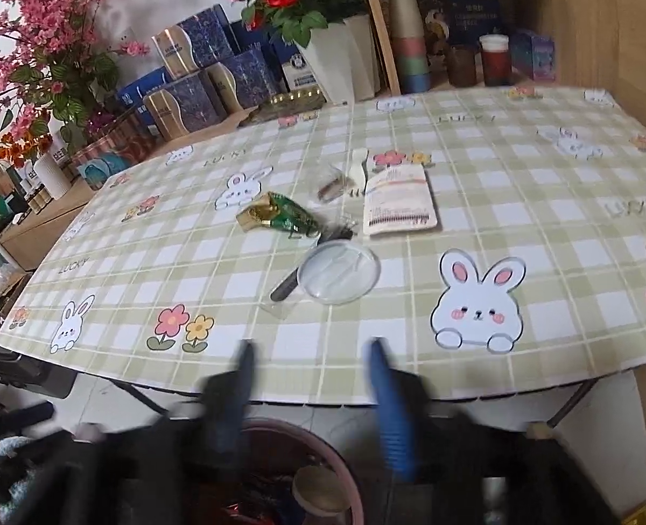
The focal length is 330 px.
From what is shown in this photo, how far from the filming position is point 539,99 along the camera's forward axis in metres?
0.45

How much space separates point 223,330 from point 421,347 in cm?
16.6

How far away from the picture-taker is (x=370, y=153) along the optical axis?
16.72 inches

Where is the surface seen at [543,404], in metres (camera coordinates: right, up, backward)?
(0.471, -0.296, -0.543)

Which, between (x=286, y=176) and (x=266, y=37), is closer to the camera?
(x=286, y=176)

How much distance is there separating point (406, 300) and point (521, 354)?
0.10 m

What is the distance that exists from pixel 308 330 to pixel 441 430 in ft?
0.62

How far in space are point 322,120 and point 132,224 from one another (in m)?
0.38

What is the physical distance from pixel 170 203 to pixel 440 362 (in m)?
0.46

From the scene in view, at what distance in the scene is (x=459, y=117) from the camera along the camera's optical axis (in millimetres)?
446

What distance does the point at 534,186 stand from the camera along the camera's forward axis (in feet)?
0.98

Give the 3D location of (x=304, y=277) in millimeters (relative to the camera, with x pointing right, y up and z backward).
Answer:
(-16, -13, -292)

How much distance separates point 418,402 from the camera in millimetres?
82

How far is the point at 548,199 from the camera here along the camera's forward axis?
0.922 feet

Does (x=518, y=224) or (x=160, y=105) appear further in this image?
(x=160, y=105)

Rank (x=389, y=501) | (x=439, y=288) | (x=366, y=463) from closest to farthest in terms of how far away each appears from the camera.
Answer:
(x=439, y=288)
(x=389, y=501)
(x=366, y=463)

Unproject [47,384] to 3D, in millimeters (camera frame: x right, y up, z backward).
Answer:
(-955, -422, -798)

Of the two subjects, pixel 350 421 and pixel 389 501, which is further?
pixel 350 421

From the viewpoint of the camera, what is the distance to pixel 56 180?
3.232 feet

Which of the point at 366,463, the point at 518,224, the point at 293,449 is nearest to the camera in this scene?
the point at 518,224

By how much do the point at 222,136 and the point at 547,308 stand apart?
0.66 m

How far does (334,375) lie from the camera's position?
0.22 m

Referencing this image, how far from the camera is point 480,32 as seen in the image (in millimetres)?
650
